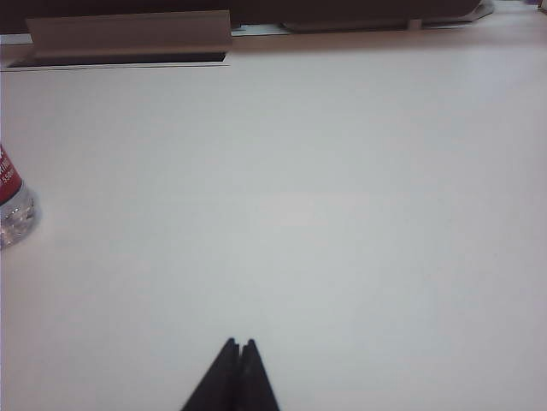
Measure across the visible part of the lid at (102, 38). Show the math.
True span ≈ 36.3 cm
Edges: (32, 40), (231, 35)
Span in pixels = sqrt((231 - 32)^2 + (40 - 35)^2) = 199 px
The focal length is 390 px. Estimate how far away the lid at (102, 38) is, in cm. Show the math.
Distance from the camera = focal length * true span / span in pixels = 390 * 36.3 / 199 = 71.1 cm
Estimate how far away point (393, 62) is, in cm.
56.7
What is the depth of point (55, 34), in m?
0.691
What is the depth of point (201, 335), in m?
0.232
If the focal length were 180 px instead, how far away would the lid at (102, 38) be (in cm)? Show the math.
Distance from the camera = focal length * true span / span in pixels = 180 * 36.3 / 199 = 32.8 cm
